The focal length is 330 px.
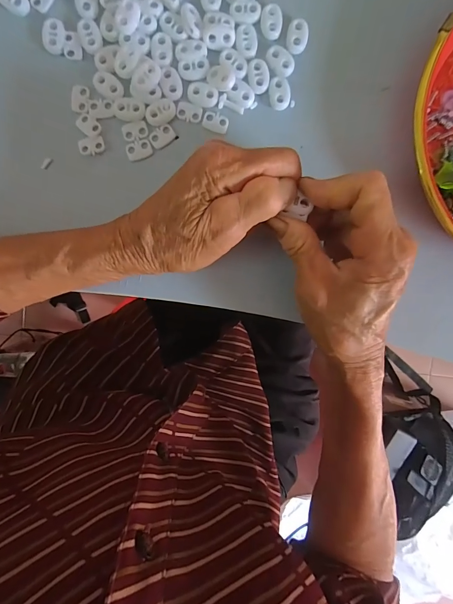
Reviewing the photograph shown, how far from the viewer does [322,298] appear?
19.7cm

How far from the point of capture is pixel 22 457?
0.219 m

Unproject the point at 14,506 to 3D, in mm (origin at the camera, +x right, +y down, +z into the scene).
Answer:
(-116, 112, 182)

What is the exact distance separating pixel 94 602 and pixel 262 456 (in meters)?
0.255

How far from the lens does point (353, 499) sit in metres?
0.254

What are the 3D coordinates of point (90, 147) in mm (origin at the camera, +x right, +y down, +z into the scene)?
(-97, -110, 237)

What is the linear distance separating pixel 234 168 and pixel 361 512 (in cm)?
26.2

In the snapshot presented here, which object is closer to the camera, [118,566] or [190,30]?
[118,566]

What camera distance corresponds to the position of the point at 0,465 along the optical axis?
20.6cm

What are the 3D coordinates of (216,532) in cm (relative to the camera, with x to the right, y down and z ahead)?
(-0.6, 14.9, 21.4)

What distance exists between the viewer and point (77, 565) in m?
0.155

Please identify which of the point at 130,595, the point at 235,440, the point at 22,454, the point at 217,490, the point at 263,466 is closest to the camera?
the point at 130,595

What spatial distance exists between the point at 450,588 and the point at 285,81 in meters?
1.337

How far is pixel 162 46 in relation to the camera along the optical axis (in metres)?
0.232

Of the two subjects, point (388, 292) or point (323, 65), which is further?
point (323, 65)

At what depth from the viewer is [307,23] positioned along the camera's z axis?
0.233 metres

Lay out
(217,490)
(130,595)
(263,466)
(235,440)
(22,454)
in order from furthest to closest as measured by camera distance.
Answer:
(263,466), (235,440), (217,490), (22,454), (130,595)

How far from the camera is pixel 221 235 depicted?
0.605 ft

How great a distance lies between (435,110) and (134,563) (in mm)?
339

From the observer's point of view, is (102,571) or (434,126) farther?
(434,126)

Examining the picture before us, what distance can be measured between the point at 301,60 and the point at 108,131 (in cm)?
14.7

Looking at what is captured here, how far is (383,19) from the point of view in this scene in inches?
9.48

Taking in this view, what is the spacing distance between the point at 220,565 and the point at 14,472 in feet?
0.453
